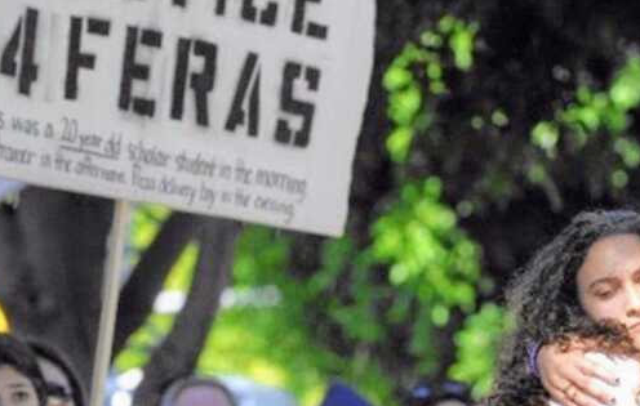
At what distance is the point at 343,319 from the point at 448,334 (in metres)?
1.38

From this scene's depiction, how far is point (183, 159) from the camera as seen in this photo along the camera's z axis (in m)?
13.3

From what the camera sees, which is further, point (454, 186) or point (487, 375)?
point (487, 375)

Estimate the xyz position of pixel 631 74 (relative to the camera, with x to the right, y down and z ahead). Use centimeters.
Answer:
(135, -56, 2428)

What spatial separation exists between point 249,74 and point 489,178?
9.09 meters

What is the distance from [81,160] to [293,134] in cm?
83

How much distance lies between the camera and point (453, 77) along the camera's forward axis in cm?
2171

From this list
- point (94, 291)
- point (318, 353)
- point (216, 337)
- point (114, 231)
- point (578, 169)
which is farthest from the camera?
point (216, 337)

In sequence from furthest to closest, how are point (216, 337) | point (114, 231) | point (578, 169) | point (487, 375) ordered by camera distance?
1. point (216, 337)
2. point (487, 375)
3. point (578, 169)
4. point (114, 231)

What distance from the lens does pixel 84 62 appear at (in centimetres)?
1309

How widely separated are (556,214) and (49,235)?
1122 centimetres

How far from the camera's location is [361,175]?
915 inches

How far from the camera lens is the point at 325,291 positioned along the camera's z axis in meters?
37.3

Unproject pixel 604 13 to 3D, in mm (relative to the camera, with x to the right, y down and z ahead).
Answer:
(999, -666, 19656)

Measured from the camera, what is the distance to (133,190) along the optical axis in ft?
42.9

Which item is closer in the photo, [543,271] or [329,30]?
[543,271]

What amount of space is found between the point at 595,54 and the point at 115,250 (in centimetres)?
795

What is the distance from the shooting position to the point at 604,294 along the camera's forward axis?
924cm

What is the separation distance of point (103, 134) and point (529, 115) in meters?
8.55

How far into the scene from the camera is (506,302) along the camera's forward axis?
10004 millimetres

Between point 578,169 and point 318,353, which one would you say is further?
point 318,353

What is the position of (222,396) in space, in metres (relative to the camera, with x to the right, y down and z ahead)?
(-0.30, 0.60, 17.51)

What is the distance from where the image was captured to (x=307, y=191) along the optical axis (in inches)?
537
